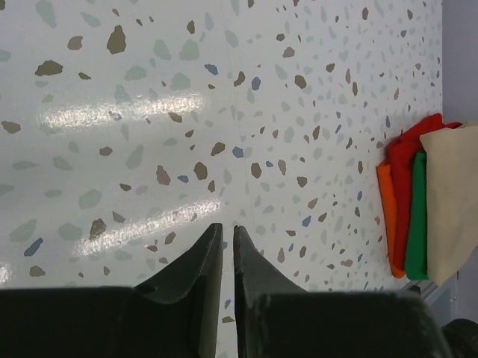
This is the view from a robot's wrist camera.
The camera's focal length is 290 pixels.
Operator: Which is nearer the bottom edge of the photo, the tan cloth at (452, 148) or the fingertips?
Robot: the fingertips
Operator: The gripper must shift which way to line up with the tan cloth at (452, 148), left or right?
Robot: right
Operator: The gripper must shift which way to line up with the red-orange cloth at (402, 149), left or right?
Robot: right
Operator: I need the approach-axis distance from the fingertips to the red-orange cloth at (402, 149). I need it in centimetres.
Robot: approx. 26.1 cm
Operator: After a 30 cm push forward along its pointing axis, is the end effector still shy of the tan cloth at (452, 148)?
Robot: no
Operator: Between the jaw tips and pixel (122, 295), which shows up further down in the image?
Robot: pixel (122, 295)
